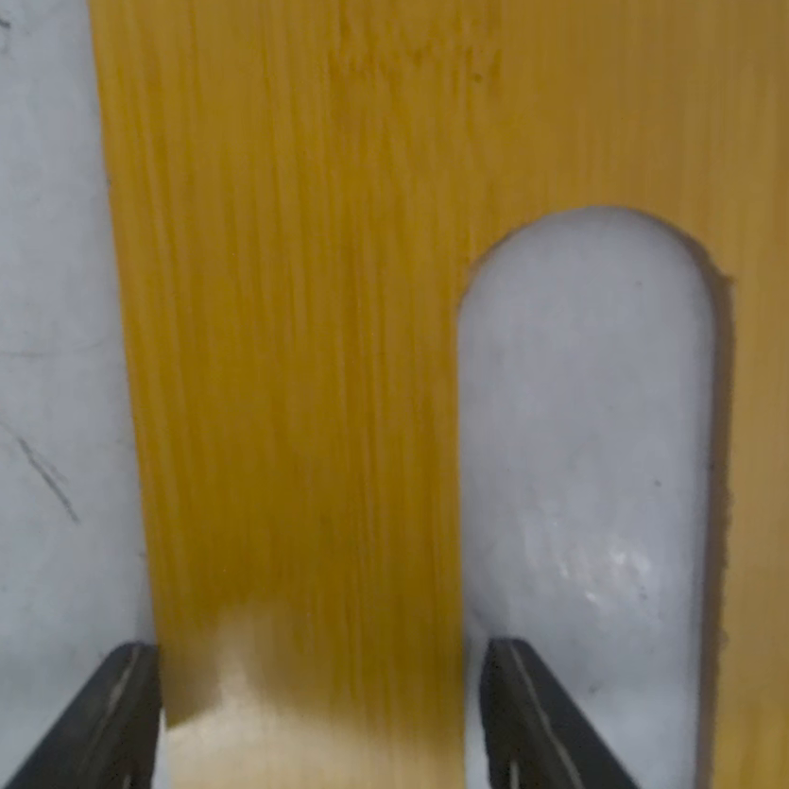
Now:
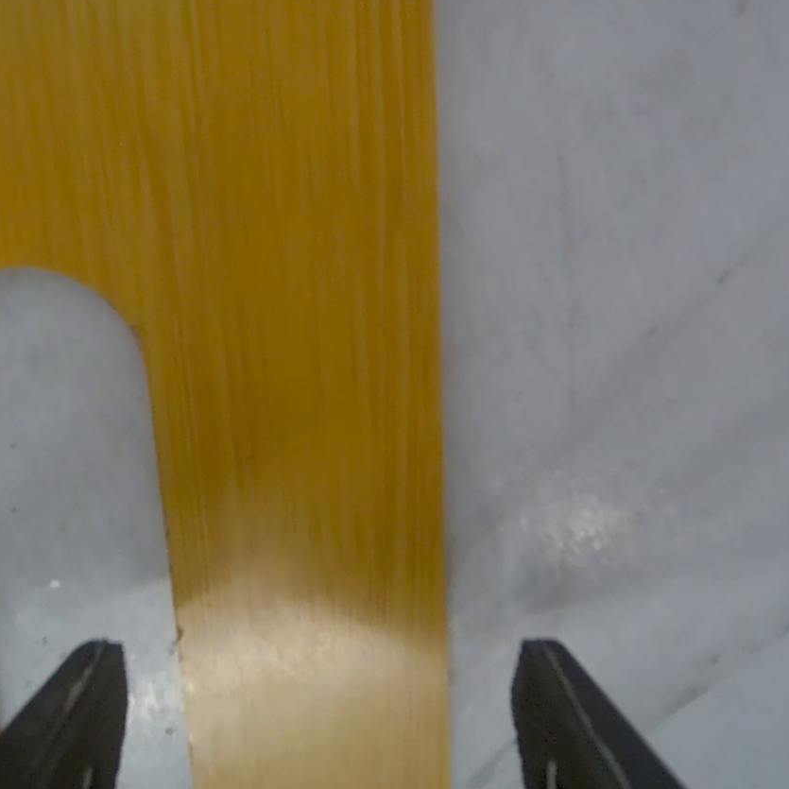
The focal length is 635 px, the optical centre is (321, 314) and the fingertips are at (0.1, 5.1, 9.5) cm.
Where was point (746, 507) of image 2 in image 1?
out of view
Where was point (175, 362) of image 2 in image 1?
[770, 317]
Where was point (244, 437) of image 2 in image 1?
out of view
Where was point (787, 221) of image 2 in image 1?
out of view
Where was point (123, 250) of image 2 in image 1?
[730, 186]
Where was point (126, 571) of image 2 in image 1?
[627, 577]
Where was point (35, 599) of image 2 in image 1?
[511, 606]
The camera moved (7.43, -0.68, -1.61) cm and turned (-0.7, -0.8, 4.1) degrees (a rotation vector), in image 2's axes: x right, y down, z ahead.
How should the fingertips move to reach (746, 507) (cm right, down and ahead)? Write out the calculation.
In image 1: out of view, so can't triangulate
Depth ≈ 10.1 cm
Right of the camera ≈ 6.8 cm
Down from the camera ≈ 2.9 cm
Offset = (right, down, depth) − fingertips = (6.8, 2.9, 10.1) − (0.1, 5.1, 9.5) = (6.7, -2.2, 0.6) cm
Would closing now pinch that exact spot? no
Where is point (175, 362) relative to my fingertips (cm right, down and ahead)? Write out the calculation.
In image 1: (770, 317)
Lens distortion: small
Corrected for the turn = (770, 317) rotated by (0.7, 0.8, -4.1) degrees = (782, 276)
Disparity in x = 782 − 175 = 607 px
Pixels from centre = 782 − 321 = 461 px
Depth = (focal length × move right − pixels from centre × move ahead) ÷ disparity = (635 × 7.43 − 461 × (-1.61)) ÷ 607 = (4718.05 − (-742.21)) ÷ 607 = 5460.26 ÷ 607 = 9.0 cm
Right of the camera = (x − centre x) × depth ÷ focal length = (175 − 321) × 9.0 ÷ 635 = -2.1 cm
Down from the camera = (y − centre y) × depth ÷ focal length = (362 − 314) × 9.0 ÷ 635 = 0.7 cm
Offset = (right, down, depth) − fingertips = (-2.1, 0.7, 9.0) − (0.1, 5.1, 9.5) = (-2.2, -4.4, -0.5) cm
Would closing now pinch that exact spot? no
